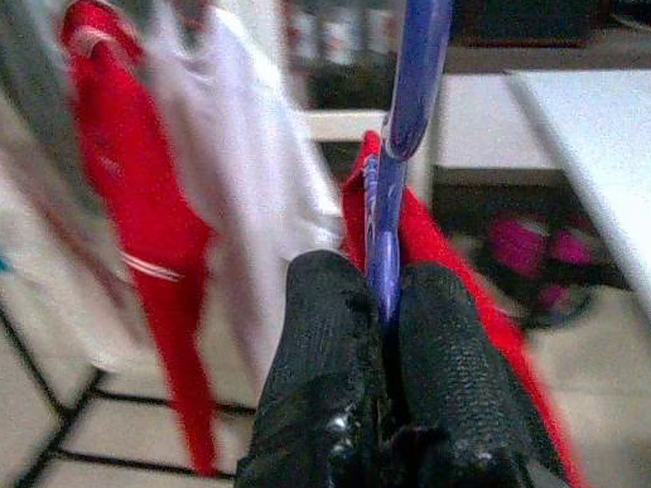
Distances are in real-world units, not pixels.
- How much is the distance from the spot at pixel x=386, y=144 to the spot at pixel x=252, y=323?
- Looks like 65.5cm.
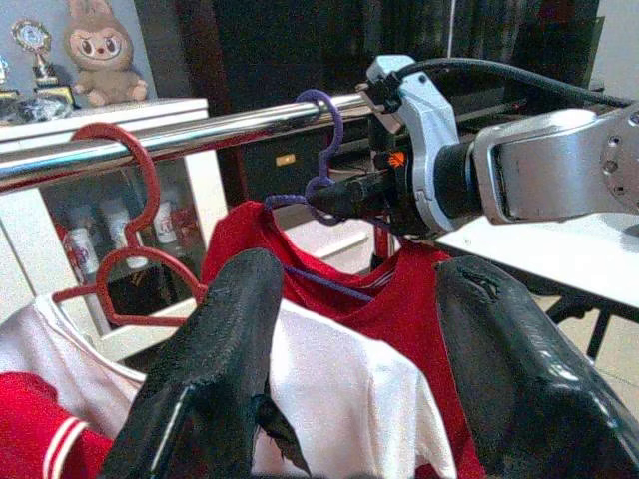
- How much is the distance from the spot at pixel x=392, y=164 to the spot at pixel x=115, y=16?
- Looks like 96.1cm.
